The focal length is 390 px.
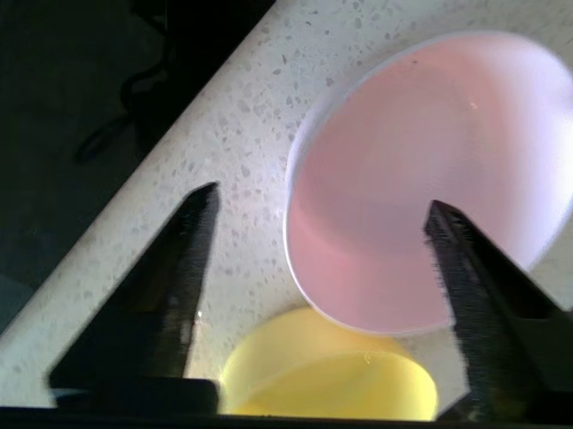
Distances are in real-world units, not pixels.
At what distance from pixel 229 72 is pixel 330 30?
0.138 ft

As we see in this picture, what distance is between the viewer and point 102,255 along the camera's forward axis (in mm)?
171

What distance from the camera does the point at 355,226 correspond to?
0.18m

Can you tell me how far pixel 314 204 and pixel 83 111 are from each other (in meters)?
0.10

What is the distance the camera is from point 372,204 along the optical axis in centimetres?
18.2

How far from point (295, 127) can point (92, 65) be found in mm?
78

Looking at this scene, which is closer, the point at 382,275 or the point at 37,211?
the point at 37,211

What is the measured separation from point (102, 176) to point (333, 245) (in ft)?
0.34

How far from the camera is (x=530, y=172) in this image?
7.02 inches

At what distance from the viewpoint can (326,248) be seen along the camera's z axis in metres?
0.18

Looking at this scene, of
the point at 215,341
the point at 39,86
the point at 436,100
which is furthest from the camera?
the point at 215,341

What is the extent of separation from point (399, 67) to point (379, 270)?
0.308 feet

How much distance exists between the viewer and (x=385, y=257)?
193 millimetres

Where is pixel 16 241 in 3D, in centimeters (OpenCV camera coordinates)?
(-10.7, 1.1, 15.3)

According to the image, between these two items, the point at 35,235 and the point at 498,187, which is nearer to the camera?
the point at 35,235

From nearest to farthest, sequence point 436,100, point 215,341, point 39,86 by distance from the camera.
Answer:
point 39,86
point 436,100
point 215,341

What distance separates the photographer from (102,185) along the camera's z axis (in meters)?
0.15

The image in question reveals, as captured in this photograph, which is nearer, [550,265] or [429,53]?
[429,53]

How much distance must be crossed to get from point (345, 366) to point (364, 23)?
0.18 metres

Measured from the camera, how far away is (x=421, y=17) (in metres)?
0.15

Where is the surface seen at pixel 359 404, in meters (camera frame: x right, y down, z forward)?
(0.044, 0.115, 0.233)

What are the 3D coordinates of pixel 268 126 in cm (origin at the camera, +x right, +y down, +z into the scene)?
(-0.7, -3.7, 16.1)

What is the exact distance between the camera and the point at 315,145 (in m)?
0.16
